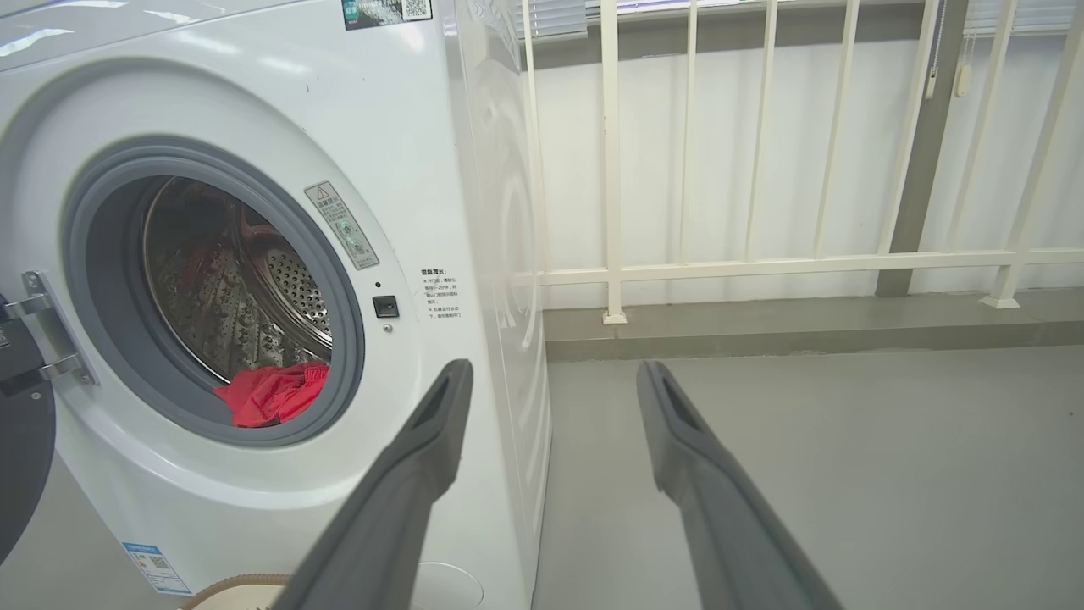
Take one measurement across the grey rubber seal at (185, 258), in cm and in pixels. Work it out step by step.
Real span ≈ 33.3 cm
Edge pixels: (106, 151), (315, 434)
Span in pixels = √((315 − 106)² + (434 − 151)²) = 352 px
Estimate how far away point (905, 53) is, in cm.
108.5
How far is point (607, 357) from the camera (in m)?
1.259
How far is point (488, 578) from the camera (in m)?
0.517
